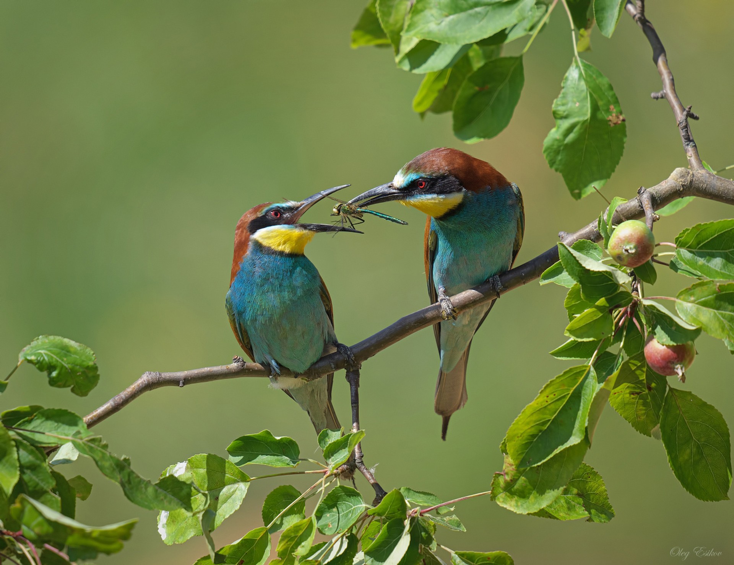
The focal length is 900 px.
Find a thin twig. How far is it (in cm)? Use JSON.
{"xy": [355, 428], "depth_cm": 63.5}
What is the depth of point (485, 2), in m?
0.632
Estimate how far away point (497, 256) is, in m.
0.855
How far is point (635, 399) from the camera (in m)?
0.544
